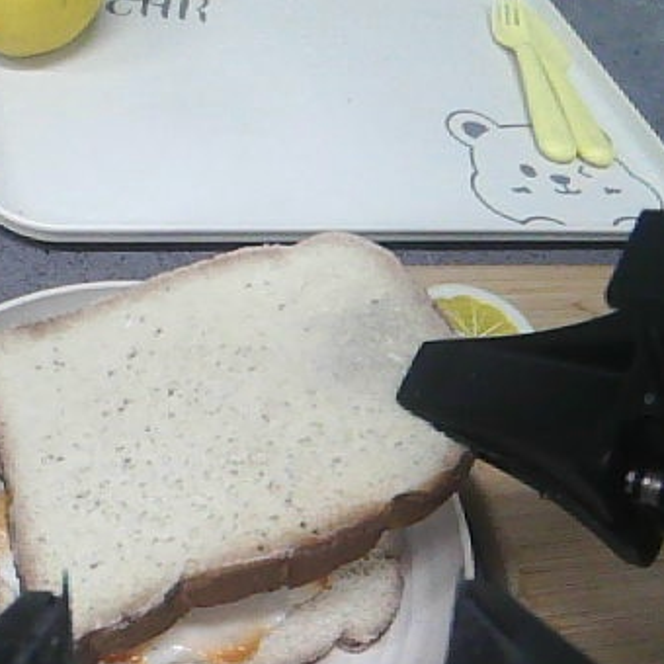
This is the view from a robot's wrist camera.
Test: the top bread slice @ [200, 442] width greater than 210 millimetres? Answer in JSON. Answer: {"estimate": false}
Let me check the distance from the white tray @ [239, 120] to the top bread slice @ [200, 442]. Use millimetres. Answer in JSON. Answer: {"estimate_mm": 264}
